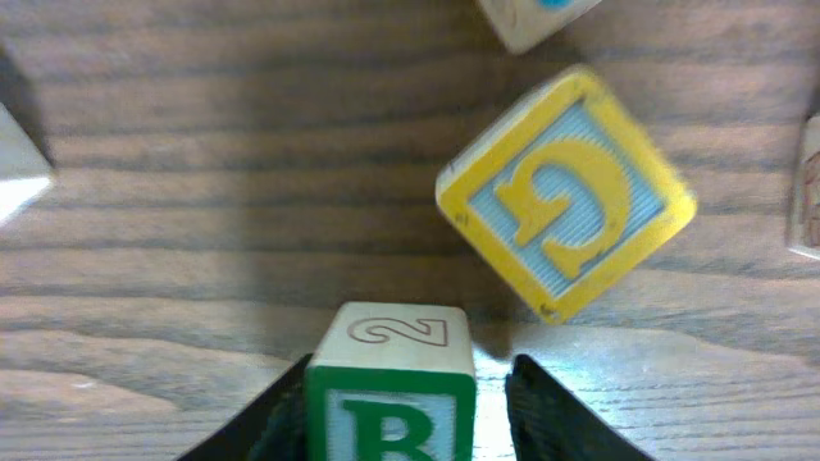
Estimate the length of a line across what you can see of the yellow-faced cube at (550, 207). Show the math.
True size ≈ 3.0 cm
Edges: (488, 261), (642, 129)
Size in pixels = √((642 − 488)² + (261 − 129)²) = 203 px
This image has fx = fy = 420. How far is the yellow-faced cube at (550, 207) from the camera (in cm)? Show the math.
Distance = focal length × true size / size in pixels = 420 × 3.0 / 203 = 6.2 cm
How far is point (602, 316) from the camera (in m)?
0.100
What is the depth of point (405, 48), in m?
0.090
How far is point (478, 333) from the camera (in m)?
0.102
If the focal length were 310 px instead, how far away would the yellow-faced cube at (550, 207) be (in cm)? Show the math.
Distance = focal length × true size / size in pixels = 310 × 3.0 / 203 = 4.6 cm
